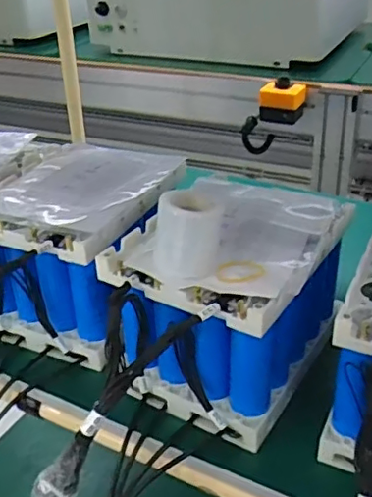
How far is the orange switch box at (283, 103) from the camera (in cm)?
115.6
